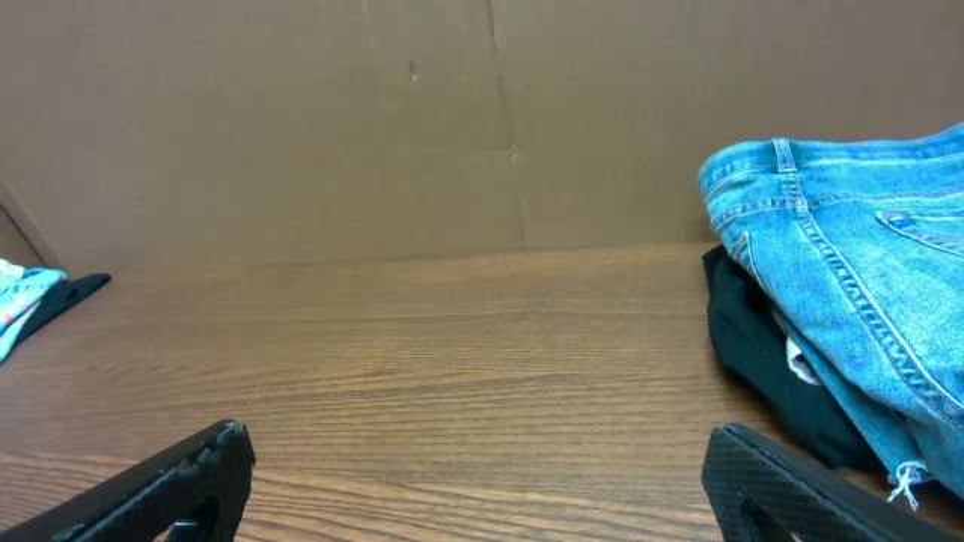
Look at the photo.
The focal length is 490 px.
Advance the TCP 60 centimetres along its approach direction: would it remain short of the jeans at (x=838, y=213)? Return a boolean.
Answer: false
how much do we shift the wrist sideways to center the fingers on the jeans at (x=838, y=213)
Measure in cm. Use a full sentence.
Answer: The left/right displacement of the jeans at (x=838, y=213) relative to the tool tip is 26.1 centimetres to the right.
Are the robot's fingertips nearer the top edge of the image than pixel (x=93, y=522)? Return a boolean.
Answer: True.
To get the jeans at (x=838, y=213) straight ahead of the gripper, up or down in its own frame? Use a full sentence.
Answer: In the gripper's frame, the vertical direction toward the jeans at (x=838, y=213) is down.
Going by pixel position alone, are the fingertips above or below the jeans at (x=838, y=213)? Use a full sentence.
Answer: In the photo, the fingertips are below the jeans at (x=838, y=213).
